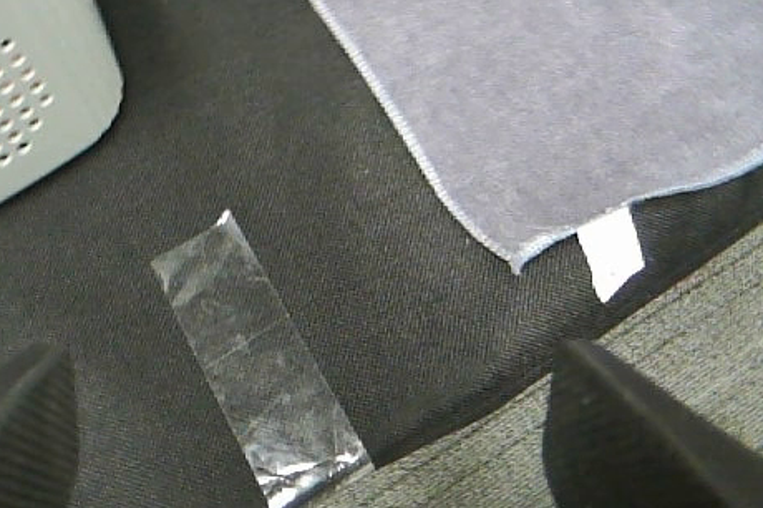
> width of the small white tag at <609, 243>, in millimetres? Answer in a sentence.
In reality, the small white tag at <609, 243> is 24 mm wide.
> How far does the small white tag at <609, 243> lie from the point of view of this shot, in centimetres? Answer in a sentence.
The small white tag at <609, 243> appears at a camera distance of 36.6 cm.
